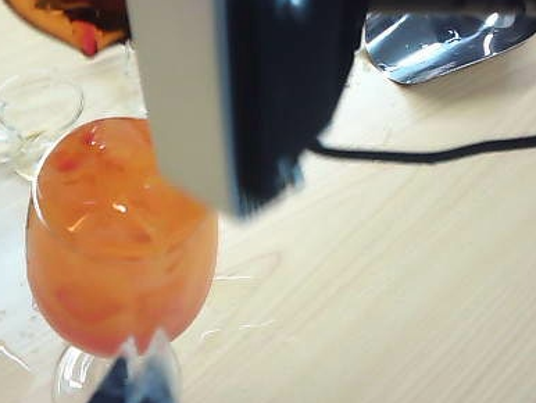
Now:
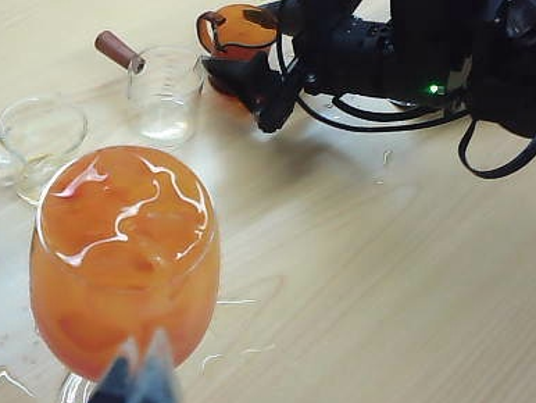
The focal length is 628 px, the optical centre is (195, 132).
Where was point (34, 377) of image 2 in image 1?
[31, 351]
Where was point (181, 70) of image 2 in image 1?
hidden
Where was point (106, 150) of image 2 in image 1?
[102, 121]
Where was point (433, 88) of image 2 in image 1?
moved
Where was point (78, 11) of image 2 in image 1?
out of view
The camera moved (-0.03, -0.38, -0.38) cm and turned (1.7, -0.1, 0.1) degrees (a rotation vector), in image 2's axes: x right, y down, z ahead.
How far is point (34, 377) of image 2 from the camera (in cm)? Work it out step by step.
Match in image 1: (31, 351)
Lens distortion: small
With the camera's turn undone = (31, 351) rotated by (-1.7, 0.1, -0.1) degrees = (31, 372)
Parallax in y = 372 - 377 = -5 px, too small to triangulate
Depth by eye ~ 38.1 cm
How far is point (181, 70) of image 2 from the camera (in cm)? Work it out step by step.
Match in image 1: hidden, so can't triangulate
Depth by eye ~ 56.9 cm
